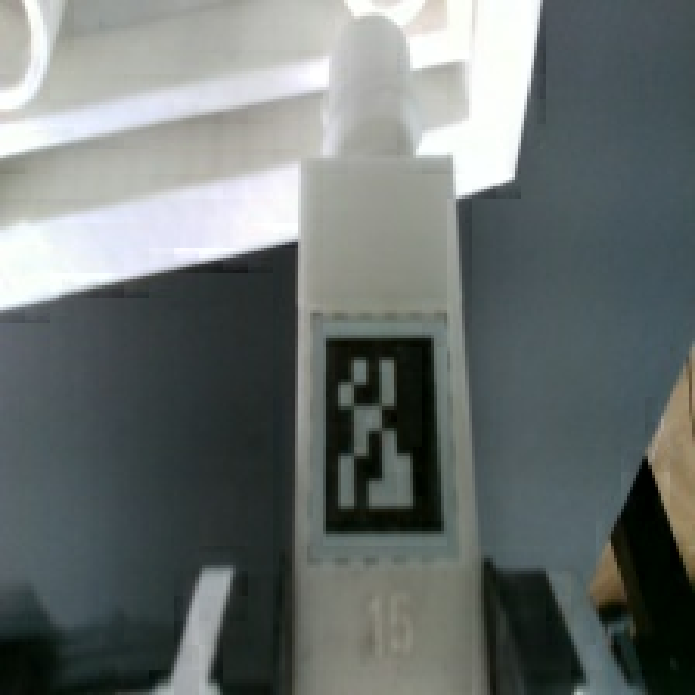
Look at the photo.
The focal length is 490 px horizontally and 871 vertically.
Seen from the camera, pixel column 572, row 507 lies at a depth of 37.7 cm.
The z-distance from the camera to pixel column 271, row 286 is 23.6 cm.
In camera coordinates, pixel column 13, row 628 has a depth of 34.8 cm.
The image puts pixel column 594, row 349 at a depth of 29.2 cm.
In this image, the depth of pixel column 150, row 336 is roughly 24.1 cm.
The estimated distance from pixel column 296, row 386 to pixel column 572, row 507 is 23.3 cm.
